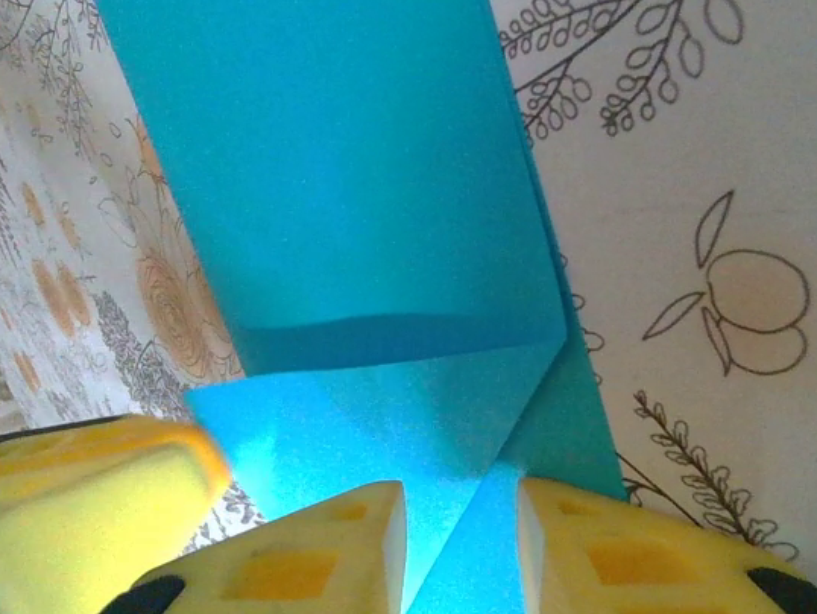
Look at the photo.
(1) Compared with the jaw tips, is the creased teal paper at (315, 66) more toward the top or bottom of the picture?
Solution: The creased teal paper at (315, 66) is nearer the top of the picture than the jaw tips.
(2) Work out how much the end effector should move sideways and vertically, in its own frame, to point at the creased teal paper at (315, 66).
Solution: The gripper should go 2.2 centimeters to the left and 6.4 centimeters up.
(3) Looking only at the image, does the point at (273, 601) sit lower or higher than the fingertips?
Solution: The point at (273, 601) is lower in the image.
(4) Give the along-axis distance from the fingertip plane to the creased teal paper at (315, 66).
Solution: About 2.4 centimeters.
